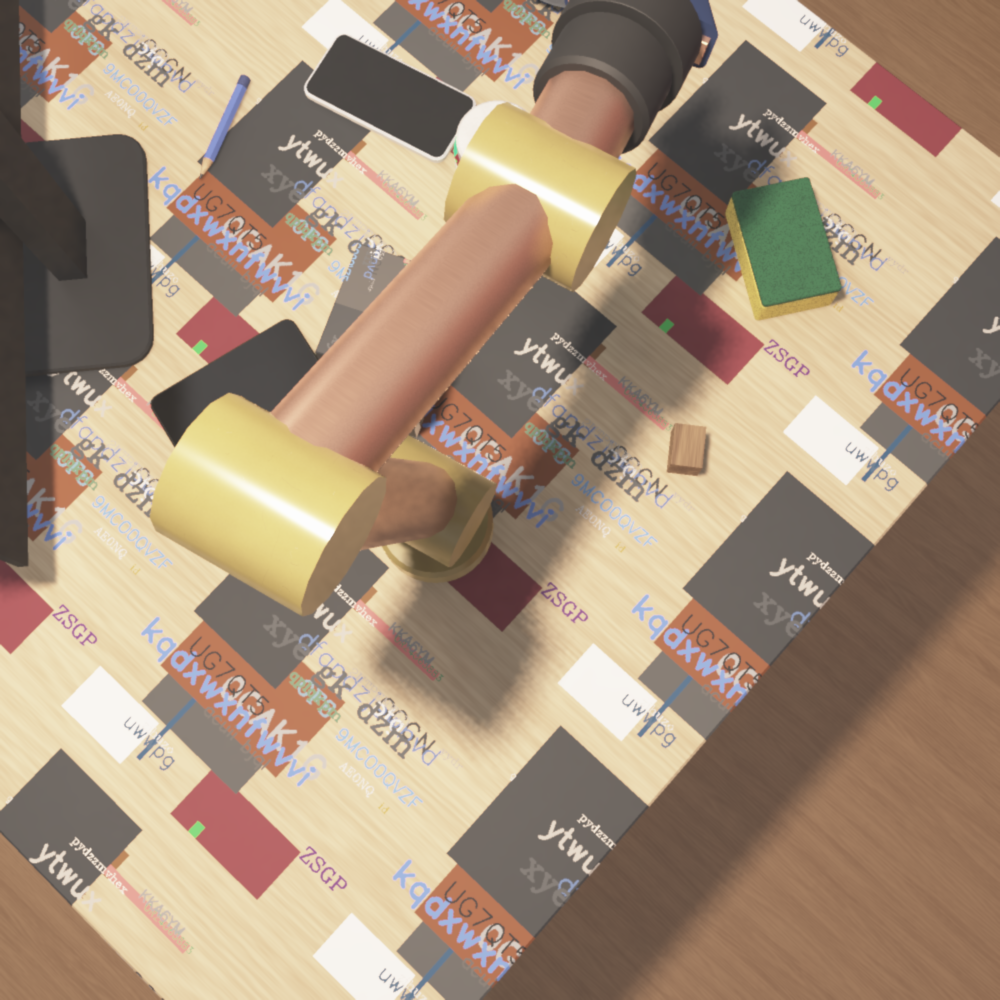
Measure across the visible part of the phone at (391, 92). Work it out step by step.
Real size: about 7.1 cm
Edges: (372, 130), (406, 64)
Size in the image = sqrt((406 - 372)^2 + (130 - 64)^2) = 74 px
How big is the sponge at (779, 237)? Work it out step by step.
Real size: about 11.3 cm
Edges: (765, 185), (800, 311)
Size in the image = sqrt((800 - 765)^2 + (311 - 185)^2) = 131 px
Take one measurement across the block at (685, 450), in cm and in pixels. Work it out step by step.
Real size: about 4.2 cm
Edges: (683, 474), (689, 425)
Size in the image = sqrt((689 - 683)^2 + (474 - 425)^2) = 49 px
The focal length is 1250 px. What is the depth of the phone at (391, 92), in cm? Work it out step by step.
Depth = focal length * real size / size in the image = 1250 * 7.1 / 74 = 119.9 cm
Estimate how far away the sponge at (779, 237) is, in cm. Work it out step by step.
Depth = focal length * real size / size in the image = 1250 * 11.3 / 131 = 107.8 cm
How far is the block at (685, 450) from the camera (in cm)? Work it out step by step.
Depth = focal length * real size / size in the image = 1250 * 4.2 / 49 = 107.1 cm
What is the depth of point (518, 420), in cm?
107.5
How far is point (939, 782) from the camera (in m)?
1.90
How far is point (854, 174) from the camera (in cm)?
112.0
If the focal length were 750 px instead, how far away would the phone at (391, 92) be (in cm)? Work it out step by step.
Depth = focal length * real size / size in the image = 750 * 7.1 / 74 = 72.0 cm
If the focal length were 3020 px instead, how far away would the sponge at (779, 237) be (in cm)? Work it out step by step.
Depth = focal length * real size / size in the image = 3020 * 11.3 / 131 = 260.5 cm
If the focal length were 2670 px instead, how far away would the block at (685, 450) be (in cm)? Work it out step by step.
Depth = focal length * real size / size in the image = 2670 * 4.2 / 49 = 228.9 cm
